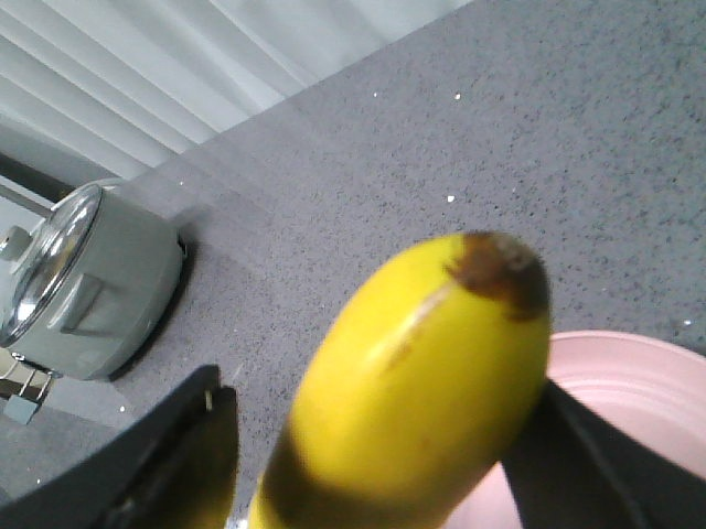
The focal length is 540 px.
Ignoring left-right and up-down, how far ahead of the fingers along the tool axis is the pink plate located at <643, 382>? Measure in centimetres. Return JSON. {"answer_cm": 11.2}
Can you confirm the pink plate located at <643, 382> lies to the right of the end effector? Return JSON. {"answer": true}
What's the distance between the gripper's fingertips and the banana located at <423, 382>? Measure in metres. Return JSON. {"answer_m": 0.036}
